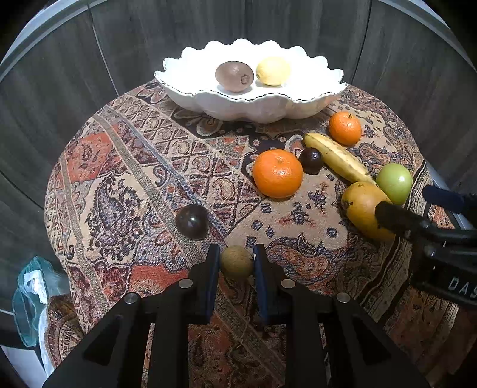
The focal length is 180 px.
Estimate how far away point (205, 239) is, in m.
0.151
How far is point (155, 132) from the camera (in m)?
0.226
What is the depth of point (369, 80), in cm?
27.6
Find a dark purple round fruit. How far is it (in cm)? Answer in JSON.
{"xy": [310, 159], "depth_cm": 17.3}
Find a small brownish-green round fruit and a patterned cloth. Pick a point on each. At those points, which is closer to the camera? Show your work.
Small brownish-green round fruit: at (235, 259), depth ~ 10.5 cm
Patterned cloth: at (145, 158), depth ~ 20.0 cm
Comparison: 10.5 < 20.0
Answer: small brownish-green round fruit
